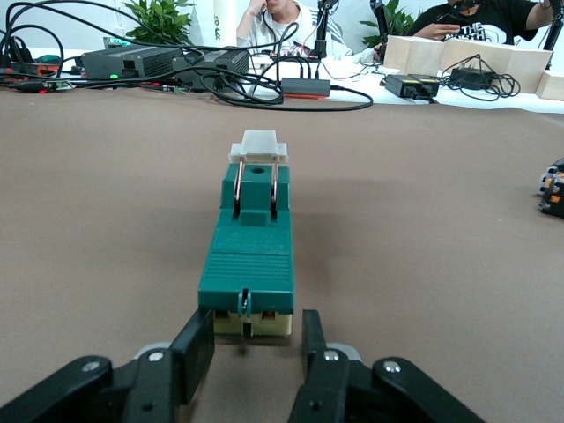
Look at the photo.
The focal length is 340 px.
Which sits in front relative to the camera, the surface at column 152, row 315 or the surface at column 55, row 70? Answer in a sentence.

The surface at column 152, row 315 is closer.

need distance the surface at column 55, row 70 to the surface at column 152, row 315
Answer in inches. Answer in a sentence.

They're about 29.2 inches apart.

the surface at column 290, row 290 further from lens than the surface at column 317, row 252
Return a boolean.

false

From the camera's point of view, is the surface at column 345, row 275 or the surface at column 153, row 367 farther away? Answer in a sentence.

My answer is the surface at column 345, row 275.

